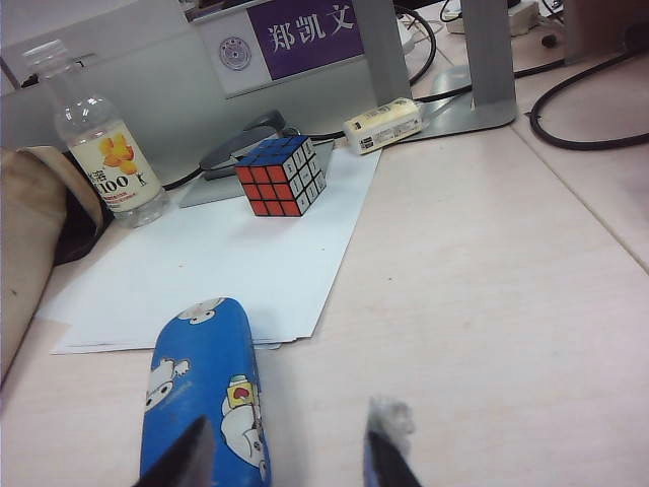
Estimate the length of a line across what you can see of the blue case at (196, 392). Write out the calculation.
Actual size: about 6.5 cm
Edge pixels: (147, 392), (260, 392)
Apparent size = 260 - 147 = 113 px
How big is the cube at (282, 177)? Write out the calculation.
Actual size: about 7.8 cm
Edge pixels: (245, 192), (319, 164)
Apparent size = sqrt((319 - 245)^2 + (192 - 164)^2) = 79 px
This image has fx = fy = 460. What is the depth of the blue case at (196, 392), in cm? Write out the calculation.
Depth = focal length * actual size / apparent size = 460 * 6.5 / 113 = 26.5 cm
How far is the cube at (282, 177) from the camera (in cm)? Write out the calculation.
Depth = focal length * actual size / apparent size = 460 * 7.8 / 79 = 45.4 cm
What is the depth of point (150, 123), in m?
0.58
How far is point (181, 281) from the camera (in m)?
0.41
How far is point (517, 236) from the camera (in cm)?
32.3
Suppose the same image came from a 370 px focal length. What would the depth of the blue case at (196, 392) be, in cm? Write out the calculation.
Depth = focal length * actual size / apparent size = 370 * 6.5 / 113 = 21.3 cm
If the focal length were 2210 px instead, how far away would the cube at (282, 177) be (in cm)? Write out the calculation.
Depth = focal length * actual size / apparent size = 2210 * 7.8 / 79 = 218.2 cm
